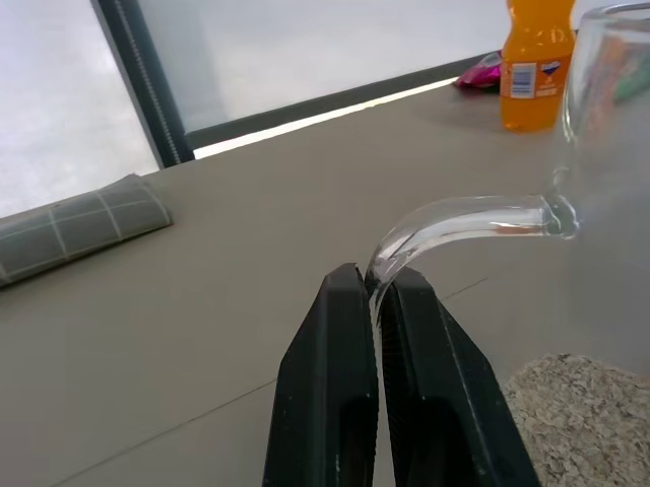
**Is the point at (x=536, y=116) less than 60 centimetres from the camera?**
Yes.

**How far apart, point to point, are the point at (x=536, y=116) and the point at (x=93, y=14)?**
600 millimetres.

